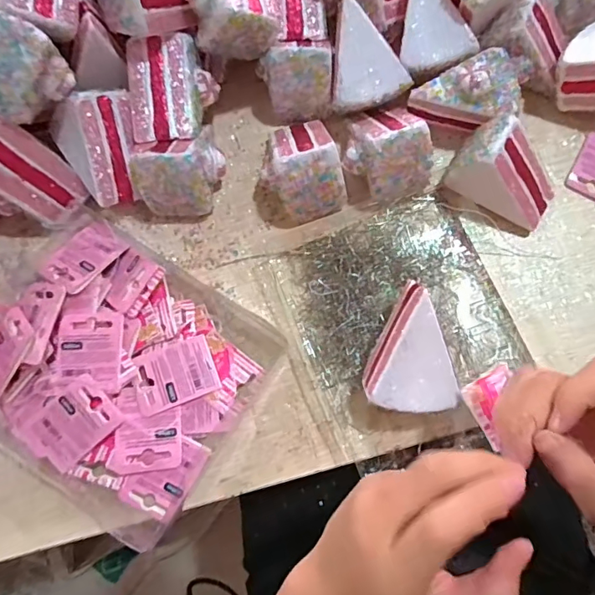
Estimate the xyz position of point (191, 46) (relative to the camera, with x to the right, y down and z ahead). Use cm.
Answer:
(-8.5, -20.5, 38.8)

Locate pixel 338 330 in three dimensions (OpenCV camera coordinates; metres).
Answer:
(0.035, 0.026, 0.384)

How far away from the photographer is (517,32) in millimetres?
362

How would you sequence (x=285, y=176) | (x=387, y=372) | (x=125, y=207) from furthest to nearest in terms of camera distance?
(x=125, y=207) > (x=285, y=176) > (x=387, y=372)

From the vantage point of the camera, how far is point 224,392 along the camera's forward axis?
37.4 cm

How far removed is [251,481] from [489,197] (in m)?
0.294

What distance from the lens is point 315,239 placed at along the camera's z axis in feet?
1.314

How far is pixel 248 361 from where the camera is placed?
378mm

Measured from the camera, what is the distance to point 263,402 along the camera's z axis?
385 mm

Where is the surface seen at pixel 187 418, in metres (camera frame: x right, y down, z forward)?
(-0.080, 0.090, 0.372)

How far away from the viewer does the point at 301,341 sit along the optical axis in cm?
39.0

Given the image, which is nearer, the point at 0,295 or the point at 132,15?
the point at 132,15

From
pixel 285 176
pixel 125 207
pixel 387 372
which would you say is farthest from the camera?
pixel 125 207

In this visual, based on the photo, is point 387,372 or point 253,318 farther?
point 253,318

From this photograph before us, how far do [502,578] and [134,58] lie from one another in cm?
42.6

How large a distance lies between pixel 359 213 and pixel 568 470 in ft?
0.844

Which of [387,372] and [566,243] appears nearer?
[387,372]

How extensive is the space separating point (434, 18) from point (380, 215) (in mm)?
165

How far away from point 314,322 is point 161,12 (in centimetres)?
26.4

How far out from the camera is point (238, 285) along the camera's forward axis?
40.7cm

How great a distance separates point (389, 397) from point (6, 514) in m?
0.299

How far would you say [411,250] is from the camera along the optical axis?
392mm

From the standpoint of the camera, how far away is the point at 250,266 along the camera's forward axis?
0.409 meters
